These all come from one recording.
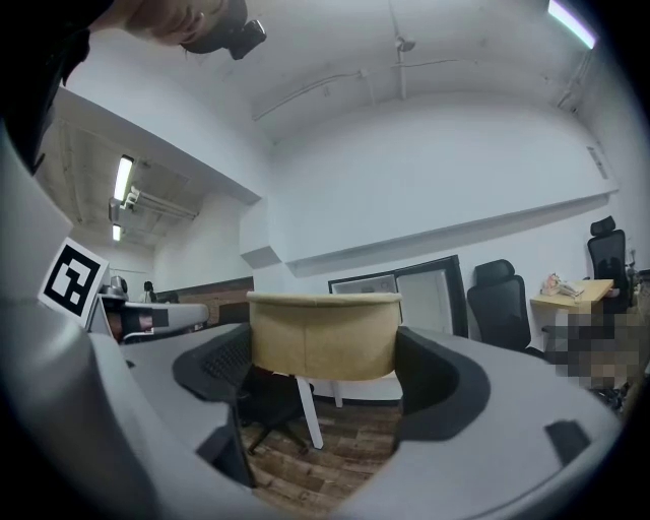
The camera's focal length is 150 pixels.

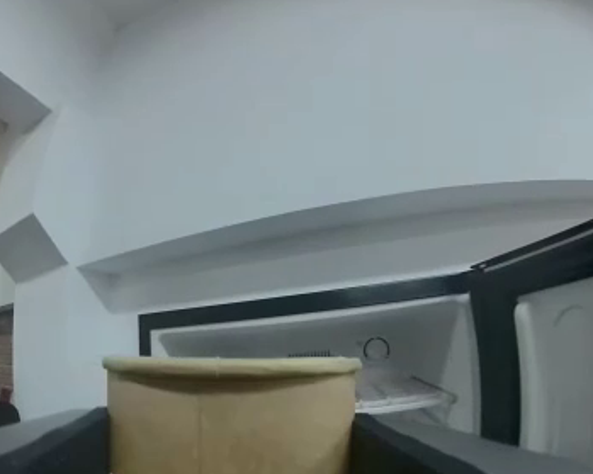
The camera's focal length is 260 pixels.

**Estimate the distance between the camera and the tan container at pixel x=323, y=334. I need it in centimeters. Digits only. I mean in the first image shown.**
6.7

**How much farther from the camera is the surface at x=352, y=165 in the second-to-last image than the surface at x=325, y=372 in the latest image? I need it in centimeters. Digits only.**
121.6

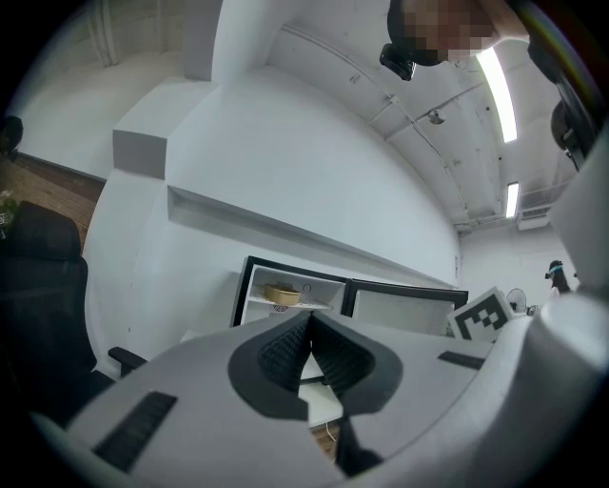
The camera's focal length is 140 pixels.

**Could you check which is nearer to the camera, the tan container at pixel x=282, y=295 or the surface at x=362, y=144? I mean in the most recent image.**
tan container at pixel x=282, y=295

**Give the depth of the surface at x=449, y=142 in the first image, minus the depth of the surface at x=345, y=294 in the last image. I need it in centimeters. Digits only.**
42.4

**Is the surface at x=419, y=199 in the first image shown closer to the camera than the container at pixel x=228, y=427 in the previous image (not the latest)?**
No.

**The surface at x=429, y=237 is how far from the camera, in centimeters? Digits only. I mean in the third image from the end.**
112.3

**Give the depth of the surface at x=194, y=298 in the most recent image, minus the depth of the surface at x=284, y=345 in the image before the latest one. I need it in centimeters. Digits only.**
21.5

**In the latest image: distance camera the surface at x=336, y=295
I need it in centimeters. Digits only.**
58.8

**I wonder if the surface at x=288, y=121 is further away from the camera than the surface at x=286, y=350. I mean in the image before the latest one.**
Yes.

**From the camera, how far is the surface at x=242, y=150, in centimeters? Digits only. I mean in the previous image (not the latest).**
70.8

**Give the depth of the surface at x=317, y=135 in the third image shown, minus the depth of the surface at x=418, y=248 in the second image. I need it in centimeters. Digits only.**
26.2

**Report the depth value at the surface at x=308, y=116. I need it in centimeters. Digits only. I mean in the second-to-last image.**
72.5

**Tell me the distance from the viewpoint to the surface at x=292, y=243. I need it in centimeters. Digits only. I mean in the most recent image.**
95.9

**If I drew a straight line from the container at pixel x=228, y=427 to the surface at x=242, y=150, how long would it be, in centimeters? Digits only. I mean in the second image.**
72.8

